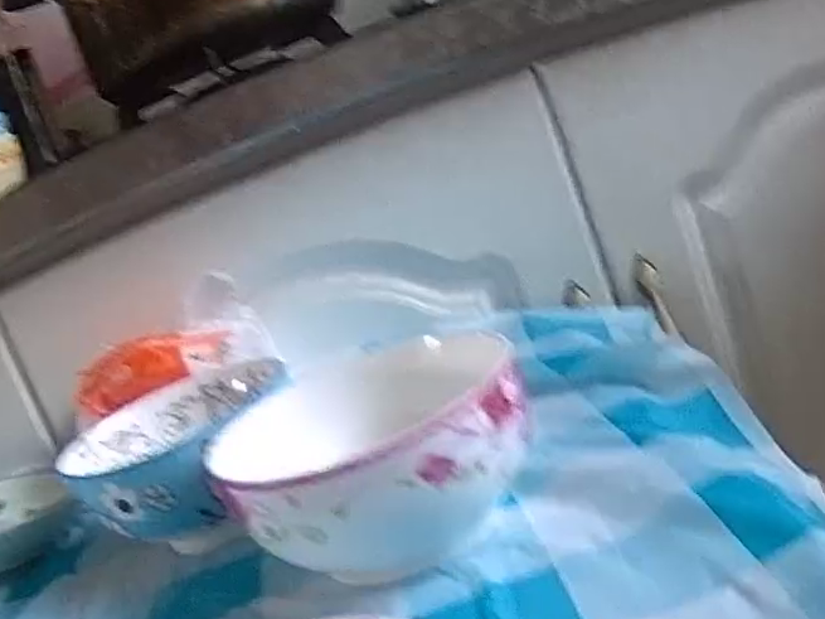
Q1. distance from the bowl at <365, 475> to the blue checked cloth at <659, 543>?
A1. 9.2 centimeters

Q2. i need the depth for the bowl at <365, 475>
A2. 28.4 centimeters

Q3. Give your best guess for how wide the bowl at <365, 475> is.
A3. 10.3 centimeters

